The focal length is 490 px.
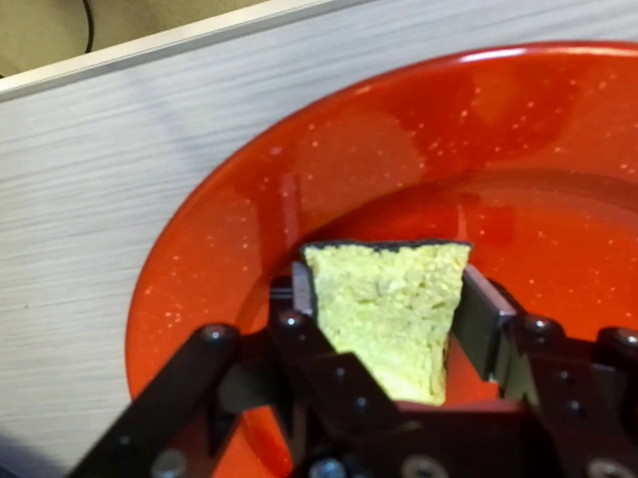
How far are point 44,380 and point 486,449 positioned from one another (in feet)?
0.673

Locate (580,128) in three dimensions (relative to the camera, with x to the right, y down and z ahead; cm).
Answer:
(6.8, -2.9, 13.3)

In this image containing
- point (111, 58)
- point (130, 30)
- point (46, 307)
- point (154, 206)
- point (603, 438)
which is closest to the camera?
point (603, 438)

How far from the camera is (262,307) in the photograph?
0.550 ft

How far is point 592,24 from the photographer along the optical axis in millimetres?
131

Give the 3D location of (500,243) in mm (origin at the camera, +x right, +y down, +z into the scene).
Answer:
(59, 2, 163)

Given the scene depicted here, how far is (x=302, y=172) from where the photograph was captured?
0.458 ft

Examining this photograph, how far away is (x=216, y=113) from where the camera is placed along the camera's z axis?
0.488 ft

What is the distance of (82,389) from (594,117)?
8.88 inches

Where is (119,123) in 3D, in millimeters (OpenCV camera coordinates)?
(-64, -37, 153)

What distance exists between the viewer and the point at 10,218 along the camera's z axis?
6.87 inches

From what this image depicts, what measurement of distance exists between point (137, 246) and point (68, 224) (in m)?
0.026

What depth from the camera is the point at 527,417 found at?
3.86 inches

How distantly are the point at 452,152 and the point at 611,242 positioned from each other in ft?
0.211

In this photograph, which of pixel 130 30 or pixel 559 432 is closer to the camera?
pixel 559 432

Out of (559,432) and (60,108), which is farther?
(60,108)

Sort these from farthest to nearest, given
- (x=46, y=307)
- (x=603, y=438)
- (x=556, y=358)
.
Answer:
(x=46, y=307), (x=556, y=358), (x=603, y=438)

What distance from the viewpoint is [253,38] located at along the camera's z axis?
5.40 inches

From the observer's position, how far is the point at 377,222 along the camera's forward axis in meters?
0.156

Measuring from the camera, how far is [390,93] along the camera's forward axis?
0.126 meters

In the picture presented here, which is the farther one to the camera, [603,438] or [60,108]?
[60,108]

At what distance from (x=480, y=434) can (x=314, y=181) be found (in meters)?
0.078

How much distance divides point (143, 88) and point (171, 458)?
109 millimetres
